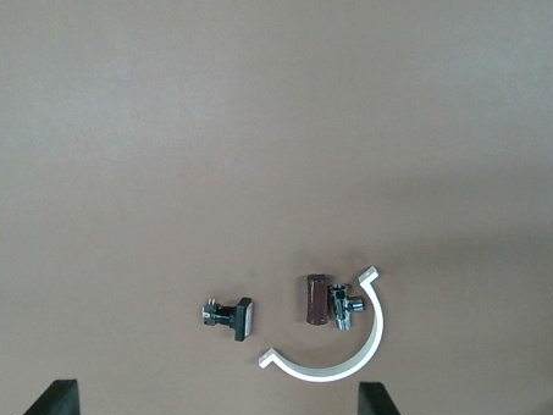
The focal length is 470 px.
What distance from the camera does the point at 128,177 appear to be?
1.991 ft

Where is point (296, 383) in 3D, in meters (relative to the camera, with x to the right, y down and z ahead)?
(0.027, 0.245, 0.647)

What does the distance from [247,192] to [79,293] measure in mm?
271

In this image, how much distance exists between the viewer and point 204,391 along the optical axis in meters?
0.650

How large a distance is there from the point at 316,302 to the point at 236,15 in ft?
1.203

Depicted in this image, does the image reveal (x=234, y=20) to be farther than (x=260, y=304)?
No

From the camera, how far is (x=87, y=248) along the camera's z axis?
0.621 m

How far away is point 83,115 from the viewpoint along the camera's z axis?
59.5 centimetres

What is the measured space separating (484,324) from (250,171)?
1.204ft

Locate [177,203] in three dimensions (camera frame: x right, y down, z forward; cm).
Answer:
(-12.9, -0.5, 61.1)

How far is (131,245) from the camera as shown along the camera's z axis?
620 mm

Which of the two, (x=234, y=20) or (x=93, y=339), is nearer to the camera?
(x=234, y=20)

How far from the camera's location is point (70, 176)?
0.607 meters

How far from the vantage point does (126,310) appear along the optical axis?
0.634 metres

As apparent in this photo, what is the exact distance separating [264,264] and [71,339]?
29.5 centimetres

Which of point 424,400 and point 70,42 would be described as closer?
point 70,42

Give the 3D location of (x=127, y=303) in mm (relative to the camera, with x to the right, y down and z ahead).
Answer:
(-204, 131, 632)

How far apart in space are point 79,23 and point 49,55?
0.183 ft

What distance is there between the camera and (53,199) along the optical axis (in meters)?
0.611

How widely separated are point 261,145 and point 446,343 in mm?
359

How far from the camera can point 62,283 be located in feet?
2.063
